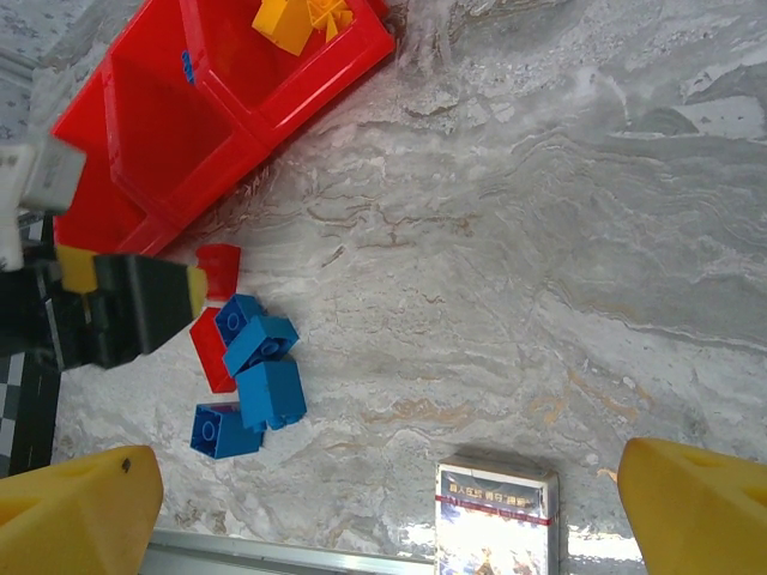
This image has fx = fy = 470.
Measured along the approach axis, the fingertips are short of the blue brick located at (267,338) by 21.7 centimetres.
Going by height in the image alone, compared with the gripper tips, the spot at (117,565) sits lower.
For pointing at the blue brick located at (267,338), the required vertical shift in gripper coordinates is down.
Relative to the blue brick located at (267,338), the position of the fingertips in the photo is lower.
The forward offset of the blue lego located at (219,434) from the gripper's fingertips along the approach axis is 17.8 centimetres.
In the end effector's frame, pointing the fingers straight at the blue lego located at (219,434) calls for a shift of 11.4 centimetres left and 15.6 centimetres down.
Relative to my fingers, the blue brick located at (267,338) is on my left.
